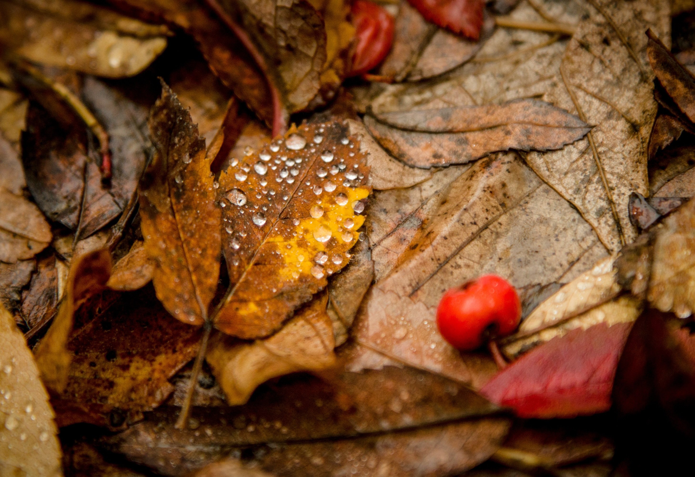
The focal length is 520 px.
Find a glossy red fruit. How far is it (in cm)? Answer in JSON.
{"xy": [478, 312], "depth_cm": 5.9}
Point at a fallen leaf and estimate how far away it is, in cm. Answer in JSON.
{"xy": [179, 214], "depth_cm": 6.5}
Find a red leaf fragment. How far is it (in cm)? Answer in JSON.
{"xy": [562, 375], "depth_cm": 5.8}
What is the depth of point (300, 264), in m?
0.066
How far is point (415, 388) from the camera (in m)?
0.060
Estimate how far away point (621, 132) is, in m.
0.072
